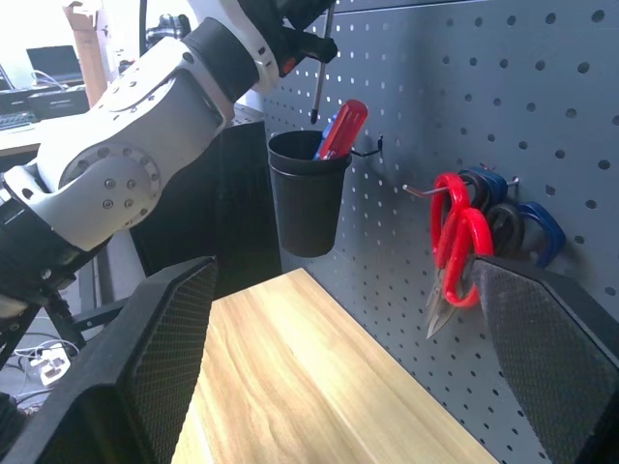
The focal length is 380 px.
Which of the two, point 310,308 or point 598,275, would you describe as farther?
point 310,308

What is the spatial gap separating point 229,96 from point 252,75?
0.021 metres

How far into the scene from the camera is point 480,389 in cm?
34.8

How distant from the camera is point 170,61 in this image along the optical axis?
0.700 ft

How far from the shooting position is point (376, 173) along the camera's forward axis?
1.300 feet

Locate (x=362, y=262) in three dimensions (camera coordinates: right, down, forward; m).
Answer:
(0.072, 0.039, 0.477)

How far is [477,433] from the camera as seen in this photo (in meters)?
0.370

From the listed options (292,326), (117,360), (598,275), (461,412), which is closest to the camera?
(117,360)

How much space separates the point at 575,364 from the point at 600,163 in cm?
18.7

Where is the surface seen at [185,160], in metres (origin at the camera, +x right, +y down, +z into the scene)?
(-0.071, -0.042, 0.226)

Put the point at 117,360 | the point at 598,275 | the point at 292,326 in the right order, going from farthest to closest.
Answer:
the point at 292,326 > the point at 598,275 > the point at 117,360

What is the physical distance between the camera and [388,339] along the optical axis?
47.5cm

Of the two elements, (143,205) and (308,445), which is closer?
(143,205)

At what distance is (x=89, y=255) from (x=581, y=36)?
29.7cm

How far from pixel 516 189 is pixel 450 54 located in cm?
11.1

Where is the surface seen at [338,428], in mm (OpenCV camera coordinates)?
(37, 209, 400)

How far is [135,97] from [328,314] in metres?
0.420

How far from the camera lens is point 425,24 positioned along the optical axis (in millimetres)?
291

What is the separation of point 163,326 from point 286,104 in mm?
558

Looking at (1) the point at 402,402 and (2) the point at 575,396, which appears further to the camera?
(1) the point at 402,402

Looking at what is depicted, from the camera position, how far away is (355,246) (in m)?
0.484

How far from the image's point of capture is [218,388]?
1.504 ft

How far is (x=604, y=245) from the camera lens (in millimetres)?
207
